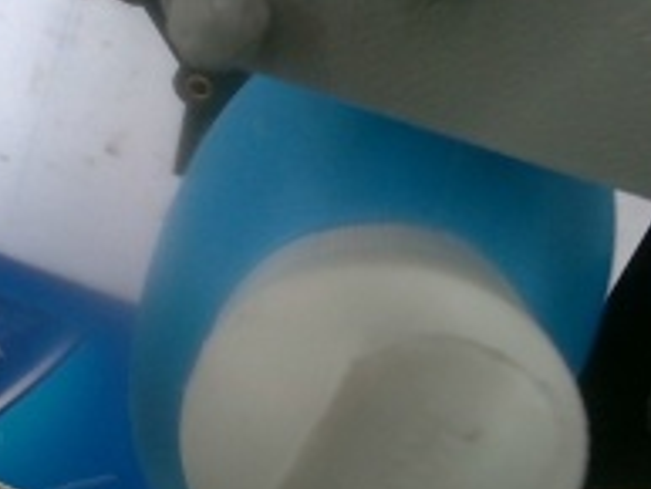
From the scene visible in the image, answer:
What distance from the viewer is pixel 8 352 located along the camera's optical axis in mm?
297

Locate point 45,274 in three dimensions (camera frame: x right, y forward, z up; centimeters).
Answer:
(-14.8, 37.4, -1.6)

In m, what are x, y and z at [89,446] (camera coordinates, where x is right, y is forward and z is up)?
(-0.088, 0.264, -0.075)

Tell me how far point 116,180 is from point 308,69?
0.333 metres

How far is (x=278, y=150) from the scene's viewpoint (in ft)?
0.268

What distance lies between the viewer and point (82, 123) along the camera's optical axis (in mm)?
356

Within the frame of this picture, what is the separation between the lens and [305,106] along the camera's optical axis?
3.17 inches

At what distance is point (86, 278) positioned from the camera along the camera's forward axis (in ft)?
1.252

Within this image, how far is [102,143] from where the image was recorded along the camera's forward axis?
0.360 m

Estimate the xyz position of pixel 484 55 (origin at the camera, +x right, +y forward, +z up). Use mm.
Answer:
(10, 49, 12)

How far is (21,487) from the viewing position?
232mm

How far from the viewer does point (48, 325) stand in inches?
13.01

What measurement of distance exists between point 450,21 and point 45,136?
0.348 metres

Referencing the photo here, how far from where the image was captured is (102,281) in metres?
0.382
